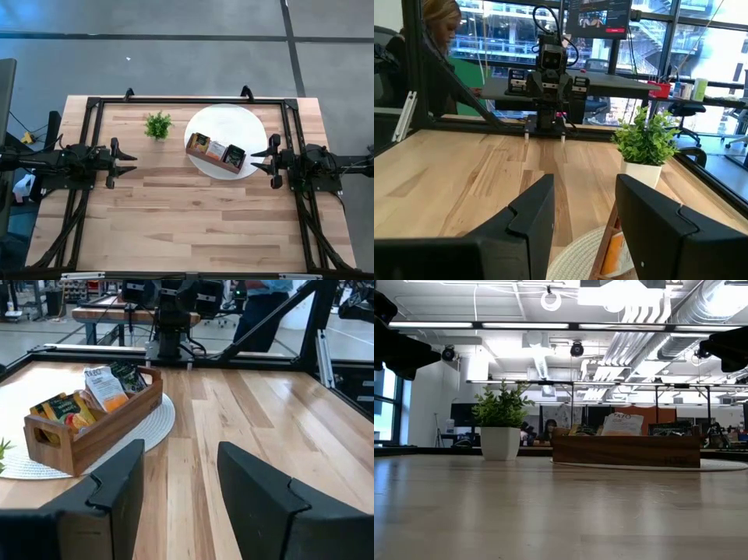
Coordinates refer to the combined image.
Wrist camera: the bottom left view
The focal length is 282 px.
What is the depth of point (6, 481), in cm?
33.2
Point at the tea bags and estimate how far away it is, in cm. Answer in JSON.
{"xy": [105, 389], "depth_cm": 41.4}
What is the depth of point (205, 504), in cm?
30.6
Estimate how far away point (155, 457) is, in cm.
38.2
